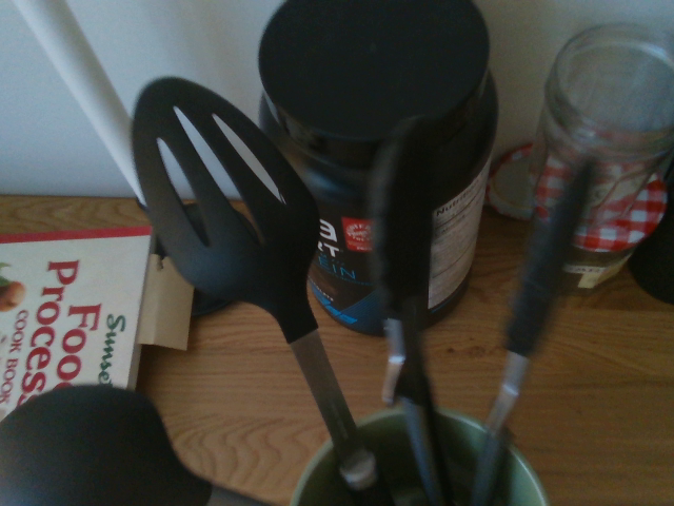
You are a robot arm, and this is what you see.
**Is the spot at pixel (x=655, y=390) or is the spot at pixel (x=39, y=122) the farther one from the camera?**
I'd go with the spot at pixel (x=39, y=122).

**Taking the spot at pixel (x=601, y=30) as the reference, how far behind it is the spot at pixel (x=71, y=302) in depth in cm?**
The spot at pixel (x=71, y=302) is farther by 10.8 cm.

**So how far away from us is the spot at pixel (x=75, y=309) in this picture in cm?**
About 48.9 cm from the camera.

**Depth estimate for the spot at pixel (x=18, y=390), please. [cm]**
Close to 46.4 cm.

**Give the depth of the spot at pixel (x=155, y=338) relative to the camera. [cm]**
The depth is 47.4 cm.

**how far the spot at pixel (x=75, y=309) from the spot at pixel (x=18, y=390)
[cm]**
Roughly 6.8 cm.

